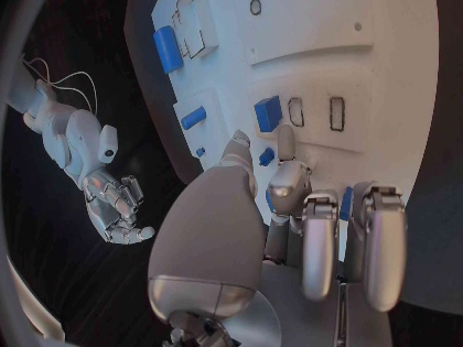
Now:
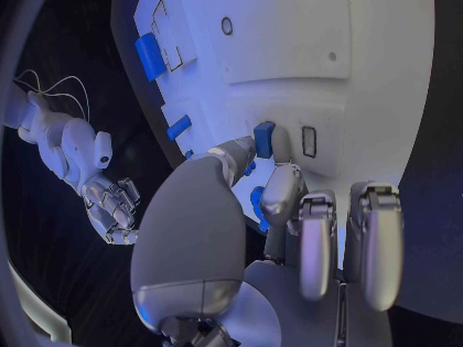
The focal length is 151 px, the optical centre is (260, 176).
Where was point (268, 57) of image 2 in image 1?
[297, 32]
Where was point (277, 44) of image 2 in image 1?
[305, 19]
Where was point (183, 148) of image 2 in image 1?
[193, 145]
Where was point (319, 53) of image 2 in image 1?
[345, 24]
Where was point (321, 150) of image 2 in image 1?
[349, 122]
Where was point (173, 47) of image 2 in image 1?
[196, 33]
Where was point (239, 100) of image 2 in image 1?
[263, 80]
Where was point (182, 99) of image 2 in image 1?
[197, 92]
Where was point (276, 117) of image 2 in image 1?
[302, 92]
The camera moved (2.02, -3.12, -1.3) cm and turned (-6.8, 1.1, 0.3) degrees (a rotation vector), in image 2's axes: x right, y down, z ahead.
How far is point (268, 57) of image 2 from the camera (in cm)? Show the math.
Match in image 1: (297, 32)
Lens distortion: too large to triangulate
Estimated depth ≈ 9.7 cm
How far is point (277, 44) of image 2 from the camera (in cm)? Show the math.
Match in image 1: (305, 19)
Lens distortion: too large to triangulate
Estimated depth ≈ 8.8 cm
